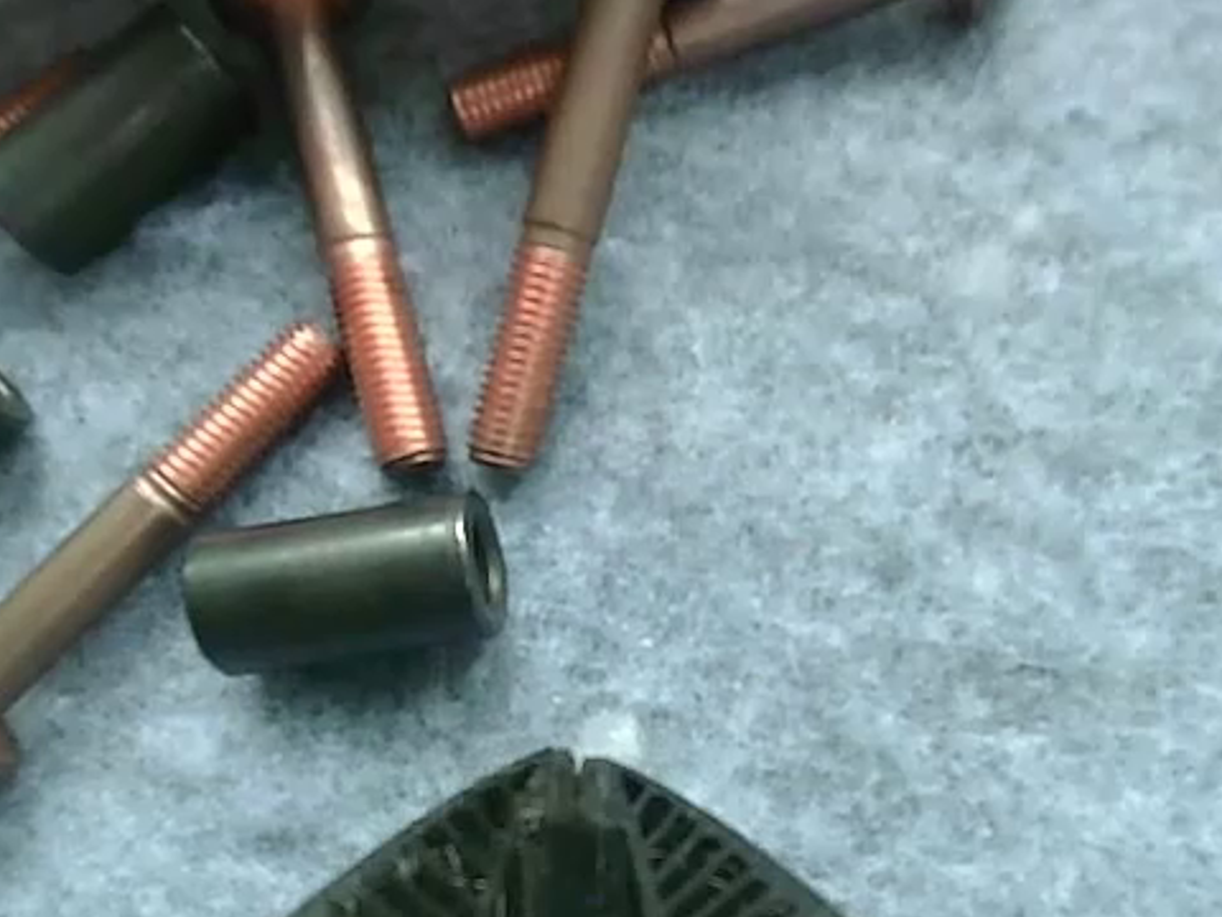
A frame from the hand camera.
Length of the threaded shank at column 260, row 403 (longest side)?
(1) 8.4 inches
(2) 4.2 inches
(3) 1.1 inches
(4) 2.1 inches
3

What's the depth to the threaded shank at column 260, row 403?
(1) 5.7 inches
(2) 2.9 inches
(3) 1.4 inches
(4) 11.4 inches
1

